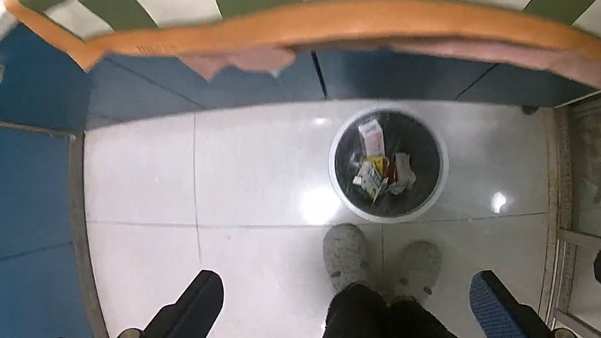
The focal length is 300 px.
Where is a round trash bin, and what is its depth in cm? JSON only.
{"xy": [406, 134], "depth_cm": 70.0}
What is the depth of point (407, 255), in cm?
85.0
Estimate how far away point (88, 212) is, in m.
0.906
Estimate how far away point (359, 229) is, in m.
0.879
